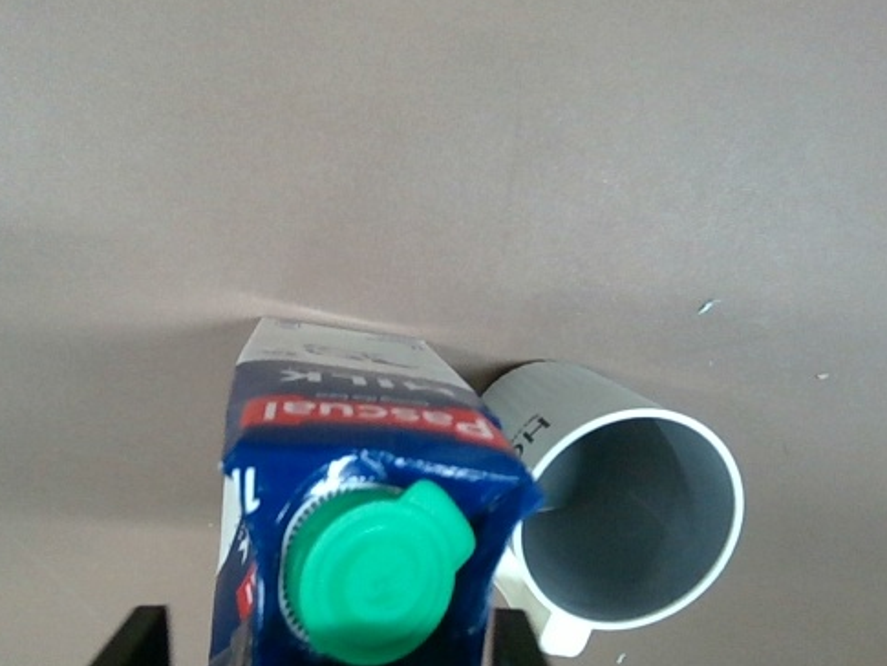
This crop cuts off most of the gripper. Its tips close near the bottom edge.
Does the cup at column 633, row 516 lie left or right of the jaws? right
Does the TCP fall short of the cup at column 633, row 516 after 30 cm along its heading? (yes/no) no
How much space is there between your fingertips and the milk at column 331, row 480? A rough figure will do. roughly 2 in
